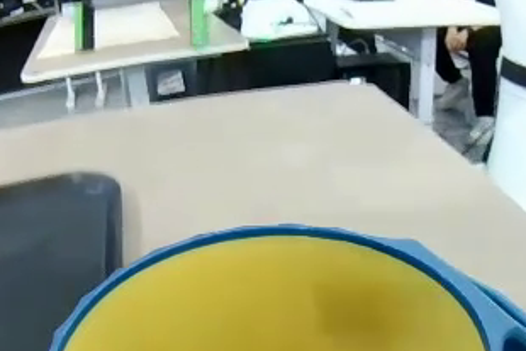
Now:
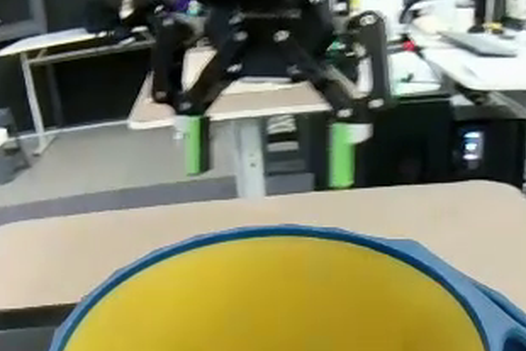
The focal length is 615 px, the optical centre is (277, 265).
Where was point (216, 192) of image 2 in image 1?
hidden
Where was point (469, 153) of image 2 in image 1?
hidden
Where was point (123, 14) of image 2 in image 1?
out of view
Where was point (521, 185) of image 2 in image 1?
hidden
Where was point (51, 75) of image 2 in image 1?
out of view
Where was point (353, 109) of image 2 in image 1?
out of view
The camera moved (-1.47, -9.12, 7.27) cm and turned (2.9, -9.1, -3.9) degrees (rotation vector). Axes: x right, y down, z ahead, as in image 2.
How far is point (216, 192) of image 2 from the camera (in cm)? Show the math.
Same point in image 1: hidden, so can't triangulate
Depth by eye ~ 290.0 cm
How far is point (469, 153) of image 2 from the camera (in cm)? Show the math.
Same point in image 1: hidden, so can't triangulate
Depth by eye ~ 249.9 cm
